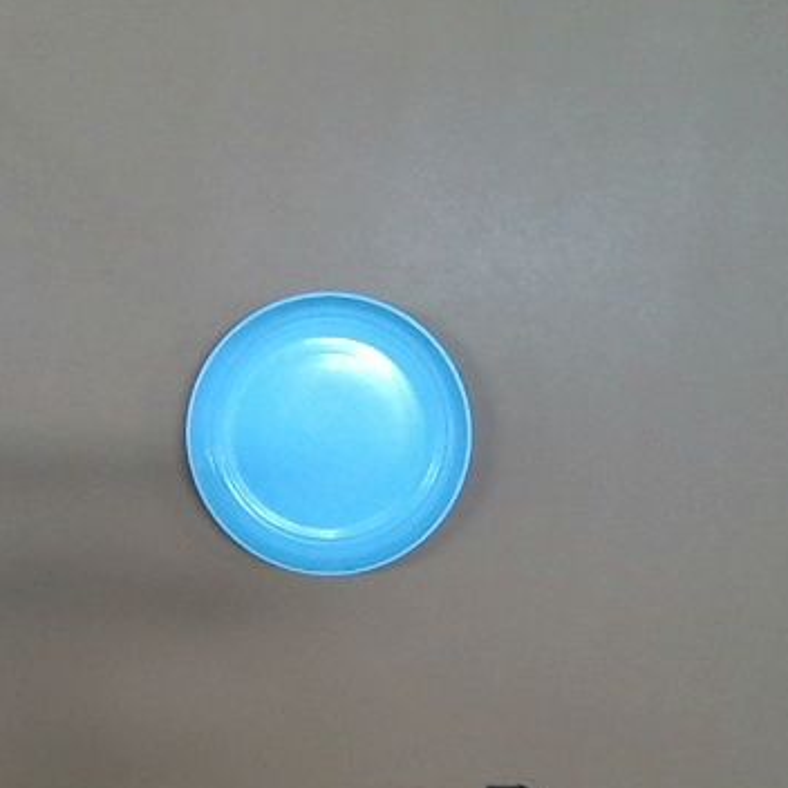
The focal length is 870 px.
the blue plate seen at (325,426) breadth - 8 inches
